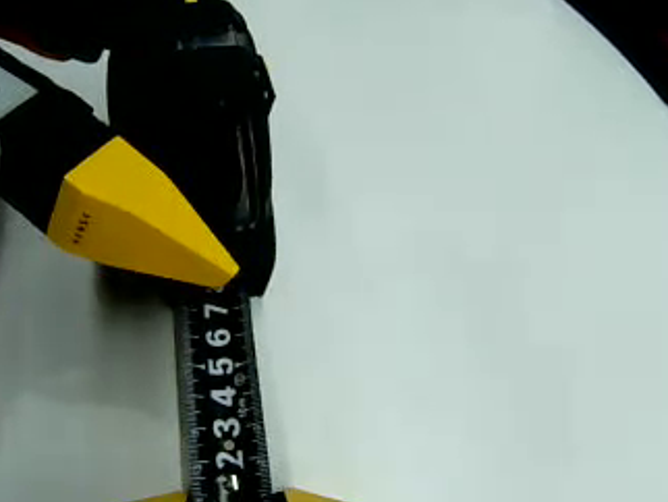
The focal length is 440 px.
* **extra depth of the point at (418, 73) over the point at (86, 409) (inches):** 5.1
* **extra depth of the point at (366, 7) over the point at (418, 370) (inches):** 6.0
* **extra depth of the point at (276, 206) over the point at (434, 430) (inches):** 1.8
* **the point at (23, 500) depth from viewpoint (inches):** 4.1
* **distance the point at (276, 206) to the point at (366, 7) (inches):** 8.4
